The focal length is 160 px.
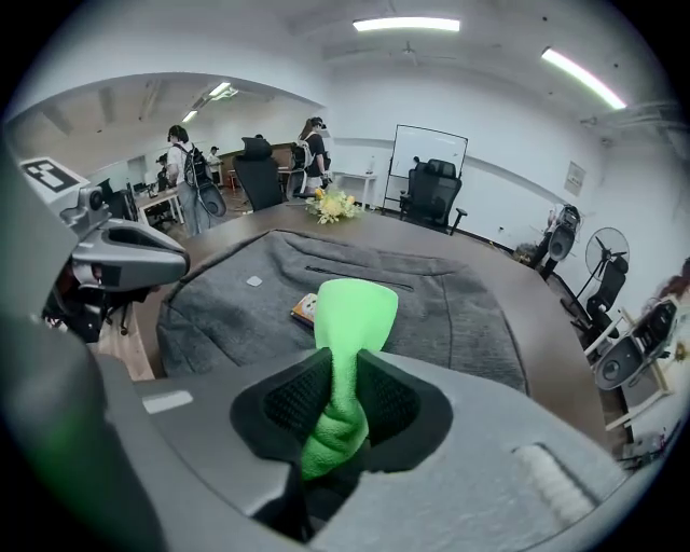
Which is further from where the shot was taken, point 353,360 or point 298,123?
point 298,123

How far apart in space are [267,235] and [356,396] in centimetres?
31.3

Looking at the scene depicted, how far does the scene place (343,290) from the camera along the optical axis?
12.3 cm

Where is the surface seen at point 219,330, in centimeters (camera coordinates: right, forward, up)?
(-15.1, 15.8, -7.2)

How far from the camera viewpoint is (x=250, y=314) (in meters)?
0.19

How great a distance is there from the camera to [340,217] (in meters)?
0.61

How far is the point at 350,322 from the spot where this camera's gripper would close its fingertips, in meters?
0.02

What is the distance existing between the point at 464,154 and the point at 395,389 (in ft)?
10.57

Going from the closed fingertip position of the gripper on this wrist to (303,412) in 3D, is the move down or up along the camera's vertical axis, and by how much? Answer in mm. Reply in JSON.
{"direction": "down", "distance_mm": 25}

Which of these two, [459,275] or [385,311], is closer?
[385,311]

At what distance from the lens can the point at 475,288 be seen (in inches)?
6.72

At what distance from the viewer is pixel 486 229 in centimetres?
251.0

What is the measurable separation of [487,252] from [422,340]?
57.0 cm

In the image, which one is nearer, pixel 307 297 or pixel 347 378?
pixel 347 378

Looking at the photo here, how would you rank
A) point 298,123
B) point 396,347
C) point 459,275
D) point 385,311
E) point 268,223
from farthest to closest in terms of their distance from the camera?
1. point 298,123
2. point 268,223
3. point 459,275
4. point 396,347
5. point 385,311

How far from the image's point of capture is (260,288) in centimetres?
23.1

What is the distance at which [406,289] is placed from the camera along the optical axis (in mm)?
214

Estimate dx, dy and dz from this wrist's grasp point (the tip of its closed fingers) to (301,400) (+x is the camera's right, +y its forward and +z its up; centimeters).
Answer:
(-1.7, -3.7, -1.5)

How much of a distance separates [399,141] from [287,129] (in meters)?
2.79

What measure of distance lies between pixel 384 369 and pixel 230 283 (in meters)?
0.25

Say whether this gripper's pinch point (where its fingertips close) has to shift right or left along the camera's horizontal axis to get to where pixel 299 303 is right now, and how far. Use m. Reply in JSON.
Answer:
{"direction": "left", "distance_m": 0.056}

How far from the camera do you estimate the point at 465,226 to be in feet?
8.86

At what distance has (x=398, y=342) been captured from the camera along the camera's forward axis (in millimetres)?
158

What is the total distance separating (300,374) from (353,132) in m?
3.82

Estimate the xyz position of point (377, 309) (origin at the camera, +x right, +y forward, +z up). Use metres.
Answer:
(0.024, 0.122, -0.031)

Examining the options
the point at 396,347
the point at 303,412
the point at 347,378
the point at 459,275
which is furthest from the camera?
the point at 459,275

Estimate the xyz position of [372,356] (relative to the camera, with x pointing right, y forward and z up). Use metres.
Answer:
(0.015, 0.085, -0.049)
